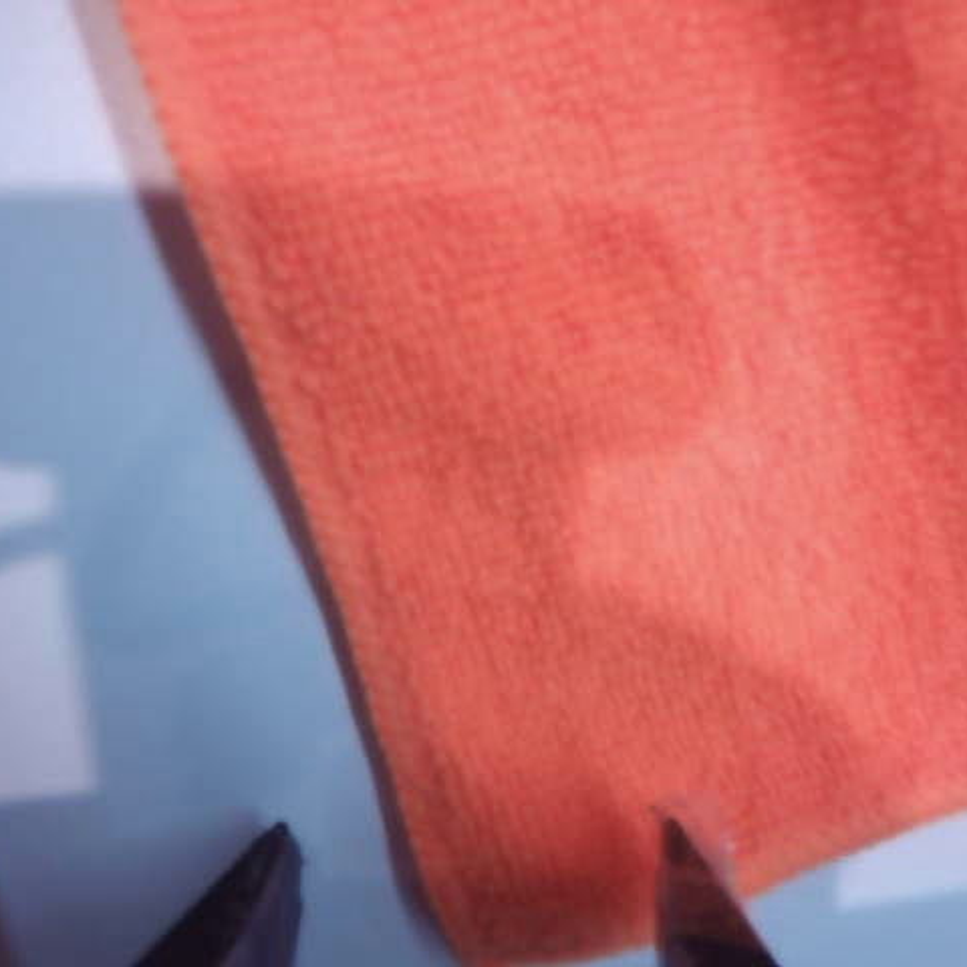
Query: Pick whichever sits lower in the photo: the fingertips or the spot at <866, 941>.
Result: the spot at <866, 941>
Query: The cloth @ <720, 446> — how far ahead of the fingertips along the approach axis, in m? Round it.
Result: around 0.03 metres
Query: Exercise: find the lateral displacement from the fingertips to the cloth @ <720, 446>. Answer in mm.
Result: right: 26 millimetres
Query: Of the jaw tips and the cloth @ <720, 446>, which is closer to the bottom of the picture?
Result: the jaw tips
